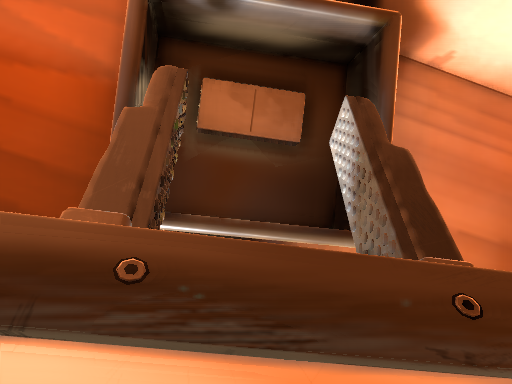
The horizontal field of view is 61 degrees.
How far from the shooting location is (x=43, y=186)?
188mm

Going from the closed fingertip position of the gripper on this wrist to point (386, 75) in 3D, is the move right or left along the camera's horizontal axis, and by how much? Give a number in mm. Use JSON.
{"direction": "right", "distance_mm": 46}

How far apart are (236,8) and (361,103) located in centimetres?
6.1

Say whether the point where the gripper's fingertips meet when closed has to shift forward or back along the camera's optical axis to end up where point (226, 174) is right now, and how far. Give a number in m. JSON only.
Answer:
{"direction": "forward", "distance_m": 0.043}

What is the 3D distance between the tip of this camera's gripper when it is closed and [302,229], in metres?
0.045

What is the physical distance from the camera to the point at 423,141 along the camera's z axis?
213mm

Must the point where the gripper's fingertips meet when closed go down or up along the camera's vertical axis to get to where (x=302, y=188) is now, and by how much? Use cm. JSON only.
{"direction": "down", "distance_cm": 2.8}

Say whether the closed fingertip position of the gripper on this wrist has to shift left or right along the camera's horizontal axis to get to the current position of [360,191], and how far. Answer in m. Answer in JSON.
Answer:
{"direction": "right", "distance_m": 0.026}

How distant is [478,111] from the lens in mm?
218

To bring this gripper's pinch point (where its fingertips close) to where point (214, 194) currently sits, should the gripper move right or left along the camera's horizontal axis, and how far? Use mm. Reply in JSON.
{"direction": "left", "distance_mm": 21}

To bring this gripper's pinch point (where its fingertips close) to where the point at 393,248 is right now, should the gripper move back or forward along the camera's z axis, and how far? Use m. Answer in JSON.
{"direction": "back", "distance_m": 0.055}

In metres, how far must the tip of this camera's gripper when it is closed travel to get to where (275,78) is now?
0.054

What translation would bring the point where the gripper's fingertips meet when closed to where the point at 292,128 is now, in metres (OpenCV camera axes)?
(0.014, 0.001, 0.039)

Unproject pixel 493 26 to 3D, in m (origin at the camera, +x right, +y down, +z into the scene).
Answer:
(0.095, -0.066, 0.173)

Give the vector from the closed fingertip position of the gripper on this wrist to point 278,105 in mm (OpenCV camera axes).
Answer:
(7, -9, 39)

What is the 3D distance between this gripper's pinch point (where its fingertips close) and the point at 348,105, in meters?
0.029

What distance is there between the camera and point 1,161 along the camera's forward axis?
0.611ft

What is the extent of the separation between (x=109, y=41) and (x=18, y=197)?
0.080 metres

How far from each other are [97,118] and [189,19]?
6.0 centimetres

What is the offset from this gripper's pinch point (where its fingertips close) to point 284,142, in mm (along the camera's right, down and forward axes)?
(10, 7, 41)
